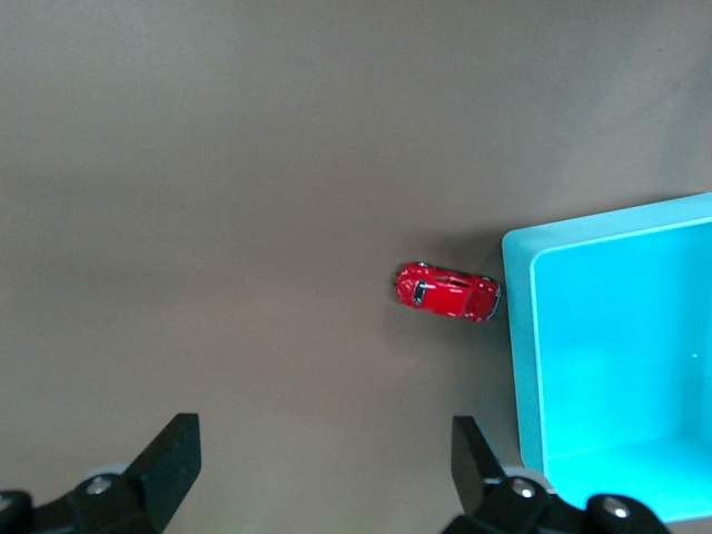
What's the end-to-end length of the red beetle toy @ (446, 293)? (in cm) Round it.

around 11 cm

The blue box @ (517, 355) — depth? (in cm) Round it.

around 45 cm

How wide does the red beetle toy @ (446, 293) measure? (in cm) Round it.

around 5 cm

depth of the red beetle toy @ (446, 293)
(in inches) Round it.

around 17 in

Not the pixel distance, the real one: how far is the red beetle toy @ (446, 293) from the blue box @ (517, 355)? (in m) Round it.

around 0.11 m

